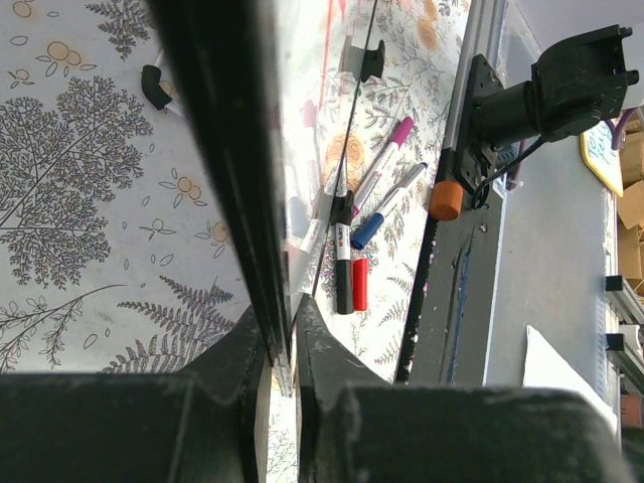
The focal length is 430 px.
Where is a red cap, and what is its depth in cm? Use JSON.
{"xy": [360, 264], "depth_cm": 34.0}
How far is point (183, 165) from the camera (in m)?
0.265
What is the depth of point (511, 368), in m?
0.490
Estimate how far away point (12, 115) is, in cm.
20.9
